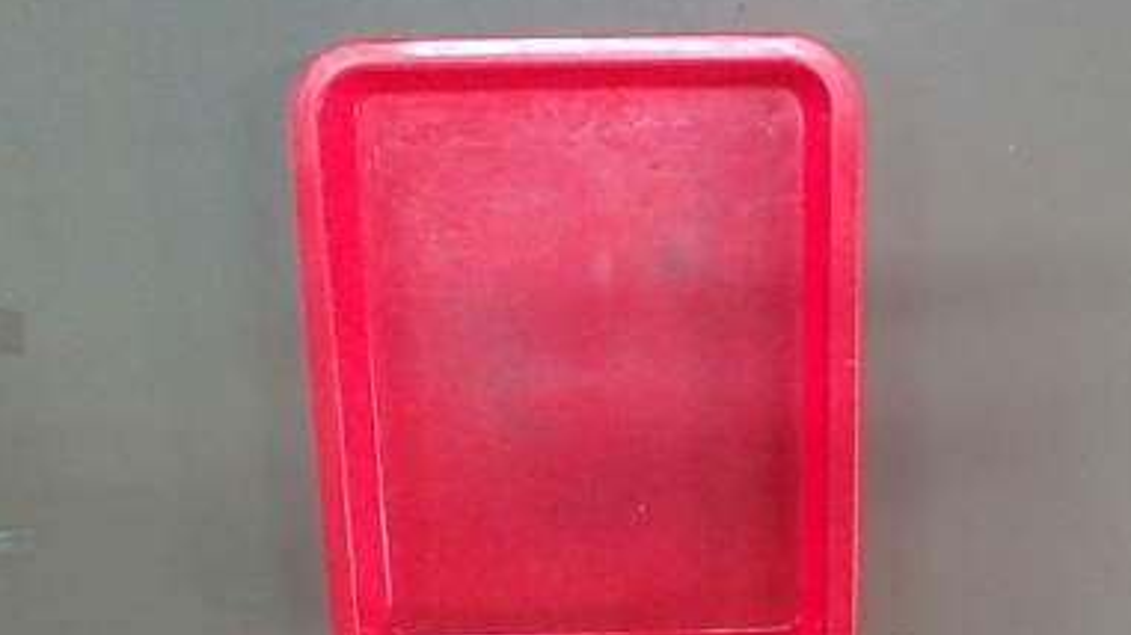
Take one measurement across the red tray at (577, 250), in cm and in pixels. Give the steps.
True size ≈ 26.2 cm
Edges: (313, 374), (856, 367)
Size in the image = √((856 − 313)² + (374 − 367)²) = 543 px
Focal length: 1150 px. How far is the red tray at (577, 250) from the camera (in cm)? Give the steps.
Depth = focal length × true size ÷ size in the image = 1150 × 26.2 ÷ 543 = 55.5 cm
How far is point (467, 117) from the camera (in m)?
0.557
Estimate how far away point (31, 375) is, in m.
0.574
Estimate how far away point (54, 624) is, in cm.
59.8
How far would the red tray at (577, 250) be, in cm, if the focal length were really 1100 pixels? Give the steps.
Depth = focal length × true size ÷ size in the image = 1100 × 26.2 ÷ 543 = 53.1 cm
